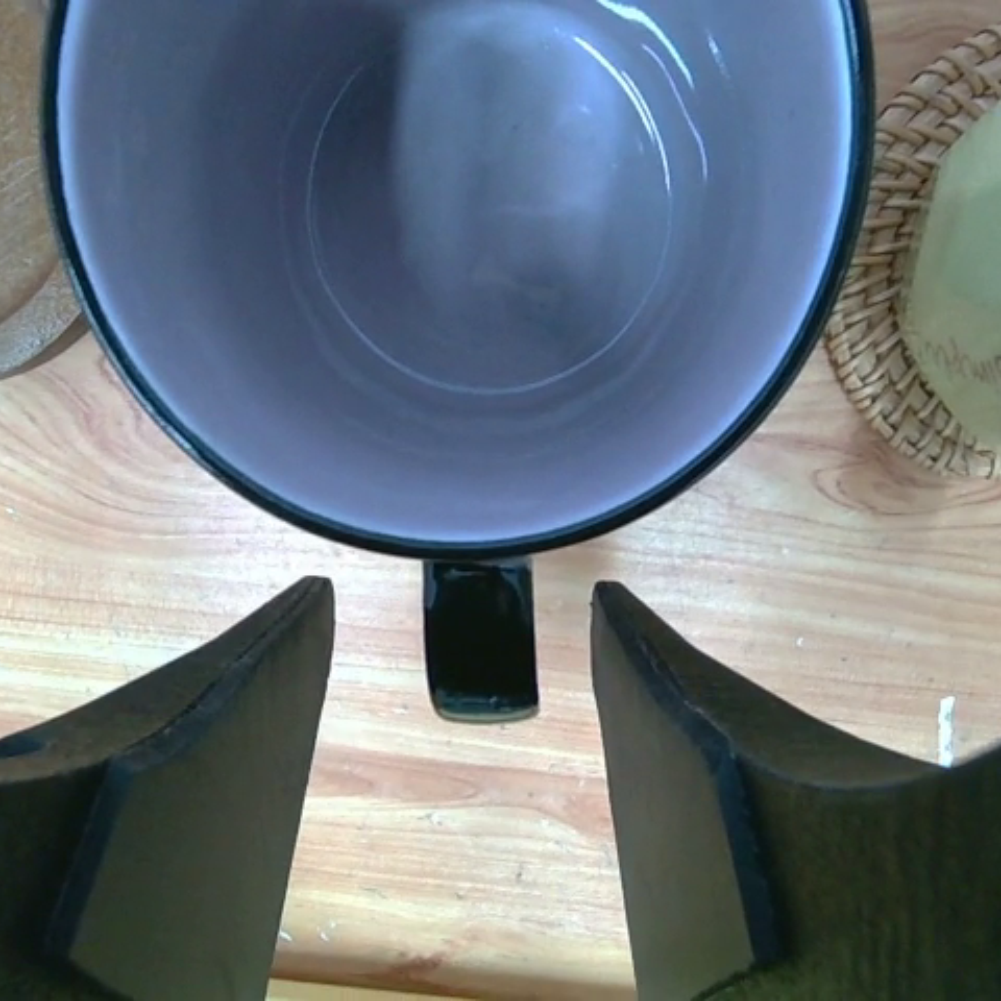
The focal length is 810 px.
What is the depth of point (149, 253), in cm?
9.8
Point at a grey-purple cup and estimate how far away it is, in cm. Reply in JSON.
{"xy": [459, 251], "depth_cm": 17.0}
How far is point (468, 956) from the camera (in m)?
0.227
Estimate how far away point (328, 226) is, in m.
0.160
